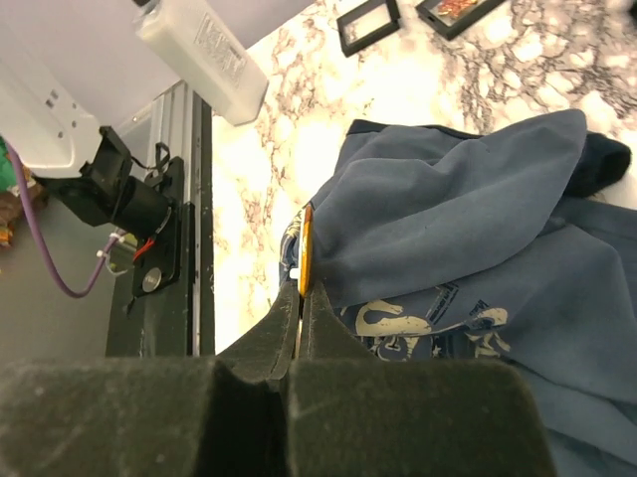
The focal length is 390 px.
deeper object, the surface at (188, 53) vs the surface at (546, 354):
the surface at (188, 53)
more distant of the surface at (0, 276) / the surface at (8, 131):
the surface at (0, 276)
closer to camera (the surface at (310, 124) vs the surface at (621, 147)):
the surface at (621, 147)
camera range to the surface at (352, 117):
16.2 inches
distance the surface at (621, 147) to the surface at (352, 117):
9.5 inches
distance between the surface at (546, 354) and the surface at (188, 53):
16.7 inches
